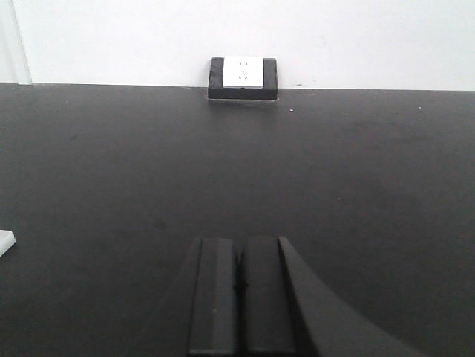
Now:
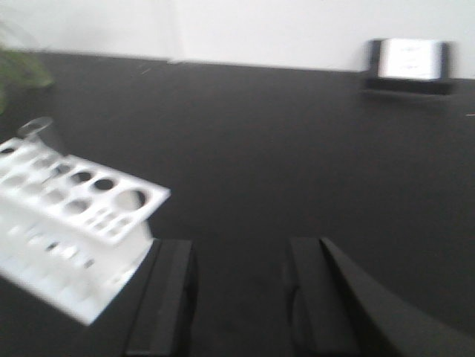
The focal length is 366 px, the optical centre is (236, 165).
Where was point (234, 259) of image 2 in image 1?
[78, 230]
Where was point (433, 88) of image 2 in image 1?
[263, 94]
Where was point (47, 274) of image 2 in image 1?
out of view
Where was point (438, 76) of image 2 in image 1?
[266, 84]
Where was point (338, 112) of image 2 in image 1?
[187, 115]
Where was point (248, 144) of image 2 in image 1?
[99, 143]
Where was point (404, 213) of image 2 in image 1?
[238, 177]
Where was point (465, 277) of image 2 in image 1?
[282, 211]
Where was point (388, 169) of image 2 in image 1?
[227, 150]
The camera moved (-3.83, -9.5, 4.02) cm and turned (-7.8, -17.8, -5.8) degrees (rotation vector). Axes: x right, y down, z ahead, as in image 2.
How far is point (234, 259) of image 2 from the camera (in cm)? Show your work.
Match in image 1: (78, 230)
Lens distortion: small
With the camera's turn undone = (78, 230) rotated by (7.8, 17.8, 5.8) degrees = (199, 167)
Disparity in y = 167 - 259 = -92 px
Pixels from centre = 167 - 165 = 2 px
Depth = (focal length * move down - pixels from centre * move ahead) / disparity = (366 * (-9.5) - 2 * 4.02) / (-92) = (-3477 - 8.04) / (-92) = -3485.04 / (-92) = 37.9 cm
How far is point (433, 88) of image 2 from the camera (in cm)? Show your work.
Match in image 1: (263, 94)
Lens distortion: small
With the camera's turn undone = (263, 94) rotated by (7.8, 17.8, 5.8) degrees = (398, 42)
Disparity in y = 42 - 88 = -46 px
Pixels from centre = 42 - 165 = -123 px
Depth = (focal length * move down - pixels from centre * move ahead) / disparity = (366 * (-9.5) - (-123) * 4.02) / (-46) = (-3477 - (-494.46)) / (-46) = -2982.54 / (-46) = 64.8 cm
